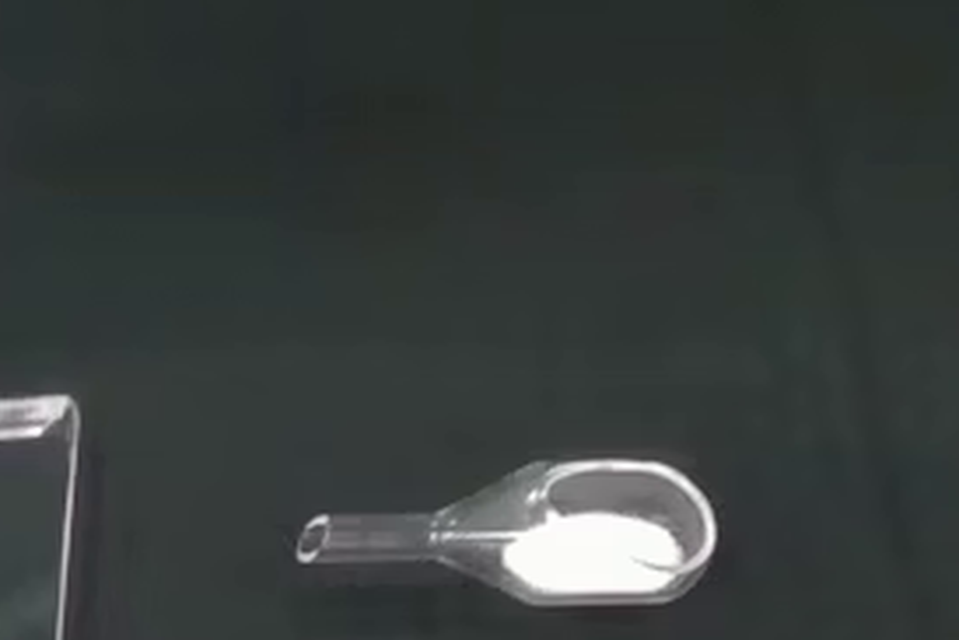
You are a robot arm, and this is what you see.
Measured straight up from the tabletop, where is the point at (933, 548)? Its height is 0.00 m.
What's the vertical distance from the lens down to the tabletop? It's 0.48 m up.
